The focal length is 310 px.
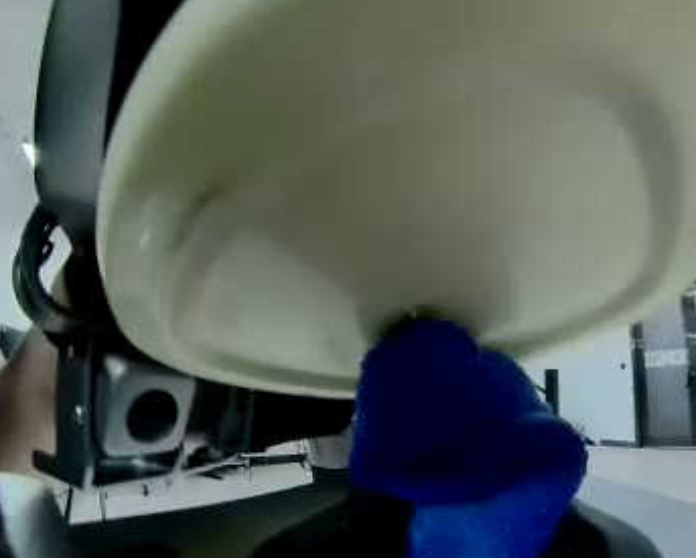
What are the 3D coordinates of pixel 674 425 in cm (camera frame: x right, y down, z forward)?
(443.1, 208.2, 234.9)

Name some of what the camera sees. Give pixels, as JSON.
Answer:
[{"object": "blue cloth", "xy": [459, 490]}]

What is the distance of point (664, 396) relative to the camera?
8.523ft

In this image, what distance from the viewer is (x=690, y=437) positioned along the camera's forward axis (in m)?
2.084

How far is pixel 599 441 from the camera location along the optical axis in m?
3.251

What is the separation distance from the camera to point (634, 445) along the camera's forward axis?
9.049 feet

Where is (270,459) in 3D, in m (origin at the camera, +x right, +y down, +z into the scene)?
(-1.153, 2.314, 3.856)

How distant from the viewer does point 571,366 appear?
399.9 cm

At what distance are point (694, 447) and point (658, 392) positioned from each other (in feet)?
3.342

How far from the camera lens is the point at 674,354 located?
261.8 cm

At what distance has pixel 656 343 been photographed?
2.905 metres

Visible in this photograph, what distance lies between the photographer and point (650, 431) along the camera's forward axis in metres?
2.648
